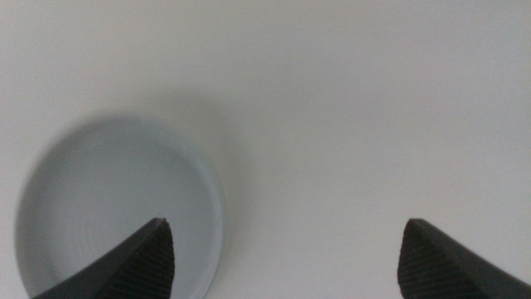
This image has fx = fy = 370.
Operator: What's the camera depth reading for the grey bowl at (116, 208), in mm? Answer in JSON.
Robot: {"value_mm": 333}
Operator: Exercise: find the lateral displacement from the fingertips to the grey bowl at (116, 208). Use mm. Answer in JSON. Count right as positive.
Robot: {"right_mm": -137}
